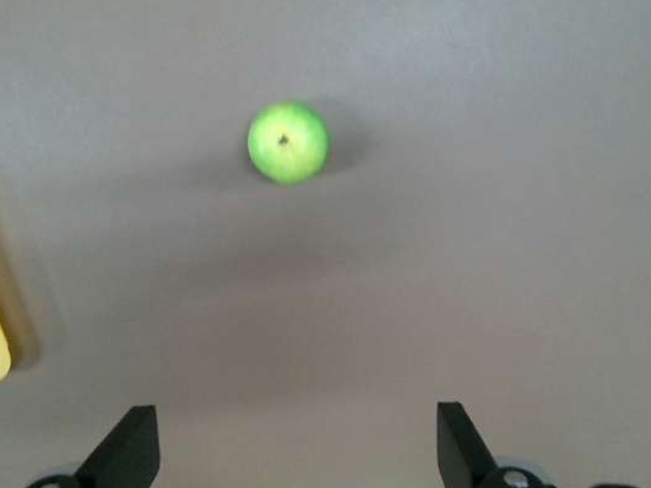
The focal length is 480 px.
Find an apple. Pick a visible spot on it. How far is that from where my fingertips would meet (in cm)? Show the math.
Where the fingertips would meet: pixel (297, 412), depth ≈ 16.4 cm
Apple: pixel (286, 139), depth ≈ 43.5 cm
Forward = object depth - fingertip depth = 43.5 - 16.4 = 27.1 cm
Right of the fingertips ≈ -2.8 cm
Down from the fingertips ≈ -15.2 cm
Total distance = sqrt(forward^2 + right^2 + down^2) = sqrt(27.1^2 + (-2.8)^2 + (-15.2)^2) = 31.2 cm
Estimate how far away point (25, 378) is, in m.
0.611
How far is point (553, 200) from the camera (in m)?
0.506
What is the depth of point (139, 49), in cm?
48.1
